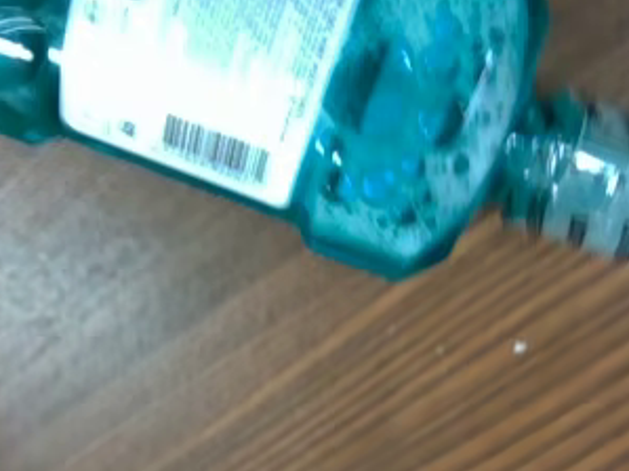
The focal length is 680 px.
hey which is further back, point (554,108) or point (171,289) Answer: It's point (171,289).
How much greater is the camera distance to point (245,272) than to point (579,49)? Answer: Looks like 32 millimetres.
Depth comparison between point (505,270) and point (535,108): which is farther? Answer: Point (505,270) is further.
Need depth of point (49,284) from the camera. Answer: About 209 millimetres.
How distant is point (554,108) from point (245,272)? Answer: Looks like 95 millimetres.
